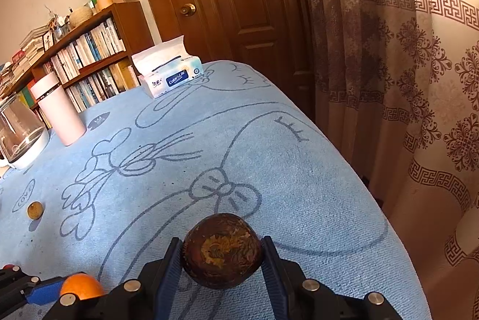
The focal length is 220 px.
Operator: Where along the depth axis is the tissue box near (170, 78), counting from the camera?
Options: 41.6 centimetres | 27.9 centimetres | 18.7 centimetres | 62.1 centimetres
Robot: 41.6 centimetres
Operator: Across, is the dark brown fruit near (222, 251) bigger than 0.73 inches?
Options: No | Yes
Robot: Yes
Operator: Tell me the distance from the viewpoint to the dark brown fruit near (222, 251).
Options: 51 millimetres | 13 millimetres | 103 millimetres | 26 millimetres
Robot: 103 millimetres
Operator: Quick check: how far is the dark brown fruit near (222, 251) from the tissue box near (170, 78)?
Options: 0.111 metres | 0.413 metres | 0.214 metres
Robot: 0.413 metres
